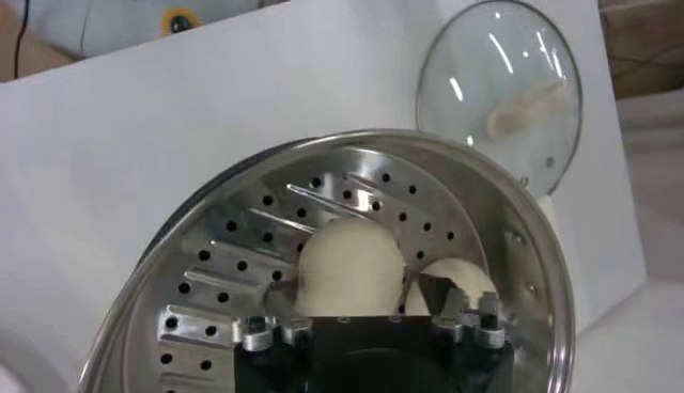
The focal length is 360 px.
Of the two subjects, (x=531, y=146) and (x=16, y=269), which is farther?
(x=531, y=146)

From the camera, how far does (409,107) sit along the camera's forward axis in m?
0.432

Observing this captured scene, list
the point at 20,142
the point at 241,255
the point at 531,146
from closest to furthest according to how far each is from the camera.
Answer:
the point at 241,255 → the point at 20,142 → the point at 531,146

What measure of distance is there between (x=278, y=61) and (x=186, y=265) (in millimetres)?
235

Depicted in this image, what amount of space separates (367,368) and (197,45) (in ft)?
1.114

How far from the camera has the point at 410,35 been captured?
424mm

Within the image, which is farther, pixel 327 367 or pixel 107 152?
pixel 107 152

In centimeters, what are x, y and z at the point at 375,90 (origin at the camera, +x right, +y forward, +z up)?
(3.5, 41.4, 12.9)

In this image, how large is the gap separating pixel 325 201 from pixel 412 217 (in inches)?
2.67

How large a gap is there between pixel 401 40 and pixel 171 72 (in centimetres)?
25.7

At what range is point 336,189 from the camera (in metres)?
0.260

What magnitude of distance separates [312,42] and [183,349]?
0.318 metres

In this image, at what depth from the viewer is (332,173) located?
0.845 ft

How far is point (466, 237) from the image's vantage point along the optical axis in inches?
11.13

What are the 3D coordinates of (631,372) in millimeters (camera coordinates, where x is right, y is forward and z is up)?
(430, 531, -259)

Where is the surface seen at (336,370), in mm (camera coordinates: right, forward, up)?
(-4, 129, -62)

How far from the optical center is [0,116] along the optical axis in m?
0.295

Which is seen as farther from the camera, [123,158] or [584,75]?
[584,75]

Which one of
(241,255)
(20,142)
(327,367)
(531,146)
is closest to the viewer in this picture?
(327,367)

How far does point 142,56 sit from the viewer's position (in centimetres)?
32.8

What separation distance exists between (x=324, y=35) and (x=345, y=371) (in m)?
0.356

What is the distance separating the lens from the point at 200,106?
34.9 cm

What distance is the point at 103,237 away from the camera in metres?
0.328
